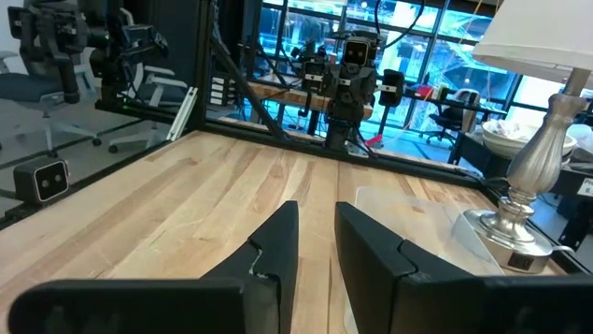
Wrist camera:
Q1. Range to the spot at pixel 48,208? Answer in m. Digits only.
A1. 0.374

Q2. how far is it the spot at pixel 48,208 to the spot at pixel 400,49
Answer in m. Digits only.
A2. 4.907

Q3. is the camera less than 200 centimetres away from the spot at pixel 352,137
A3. yep

